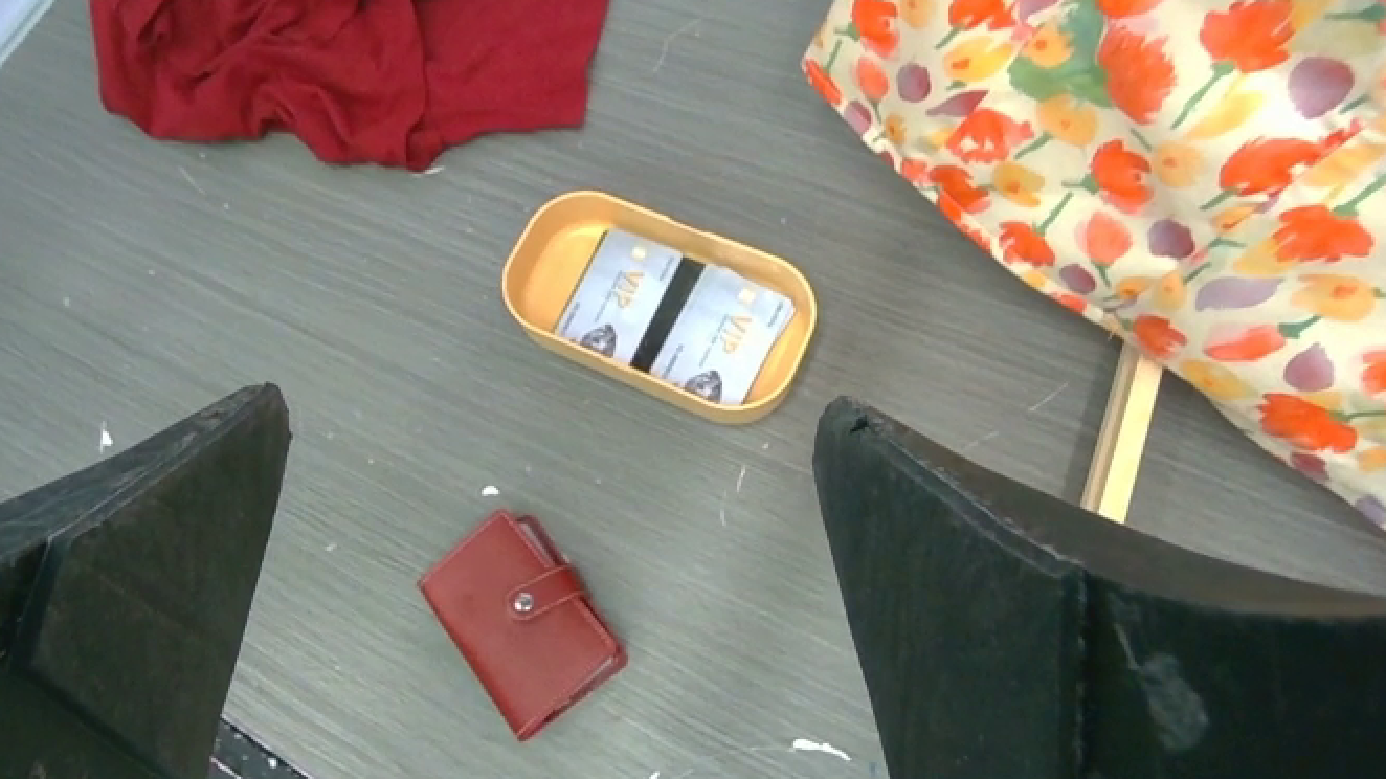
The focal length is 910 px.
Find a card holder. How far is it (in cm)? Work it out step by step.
Position in the image: (520, 620)
Edge pixels: (467, 536), (577, 702)
Size in the image = √((577 − 467)² + (702 − 536)²) = 199 px
Actual size ≈ 11.0 cm
Depth = focal length × actual size / size in the image = 910 × 11.0 / 199 = 50.3 cm
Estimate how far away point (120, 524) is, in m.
0.094
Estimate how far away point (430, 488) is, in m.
0.574
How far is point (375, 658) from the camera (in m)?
0.539
